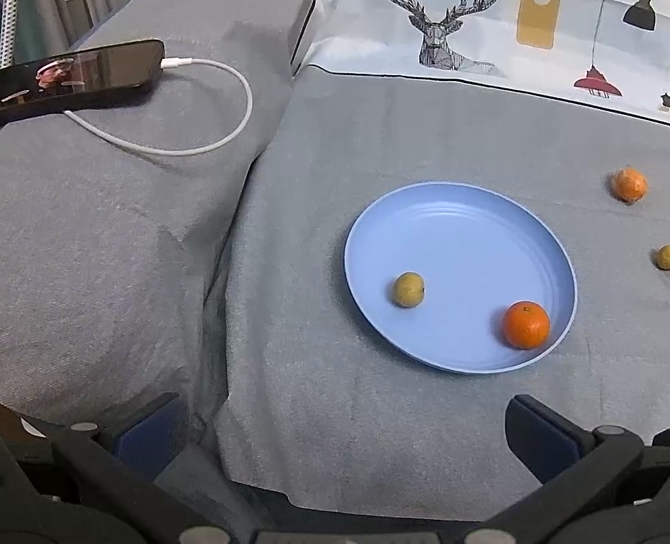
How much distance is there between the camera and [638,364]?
1.163 feet

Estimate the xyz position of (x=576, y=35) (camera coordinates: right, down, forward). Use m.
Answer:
(0.366, -0.365, 0.615)

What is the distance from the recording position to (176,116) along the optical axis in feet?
1.05

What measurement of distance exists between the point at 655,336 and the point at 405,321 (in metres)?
0.24

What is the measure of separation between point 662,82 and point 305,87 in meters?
0.57

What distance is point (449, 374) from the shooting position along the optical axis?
1.161 feet

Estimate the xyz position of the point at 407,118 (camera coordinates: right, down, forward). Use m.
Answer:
(0.085, -0.182, 0.552)

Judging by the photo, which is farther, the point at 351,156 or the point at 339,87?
the point at 339,87

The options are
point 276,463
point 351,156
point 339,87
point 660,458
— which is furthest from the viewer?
point 339,87

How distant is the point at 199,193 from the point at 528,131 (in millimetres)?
418

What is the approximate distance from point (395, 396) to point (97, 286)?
0.22 meters

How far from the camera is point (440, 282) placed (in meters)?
0.40

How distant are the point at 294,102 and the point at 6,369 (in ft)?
1.47

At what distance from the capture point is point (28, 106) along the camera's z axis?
0.28 m

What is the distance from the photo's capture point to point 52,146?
27.1cm

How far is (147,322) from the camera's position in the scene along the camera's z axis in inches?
10.34

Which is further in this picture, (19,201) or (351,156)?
(351,156)

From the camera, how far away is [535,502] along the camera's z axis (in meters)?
0.07

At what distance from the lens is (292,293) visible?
0.39m

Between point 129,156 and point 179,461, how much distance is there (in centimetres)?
19.4

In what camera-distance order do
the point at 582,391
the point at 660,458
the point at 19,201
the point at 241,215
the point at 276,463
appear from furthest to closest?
the point at 241,215 > the point at 582,391 > the point at 276,463 > the point at 19,201 > the point at 660,458

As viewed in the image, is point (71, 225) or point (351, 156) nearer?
point (71, 225)

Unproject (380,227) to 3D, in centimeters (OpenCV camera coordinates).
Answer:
(4.0, -4.0, 42.6)
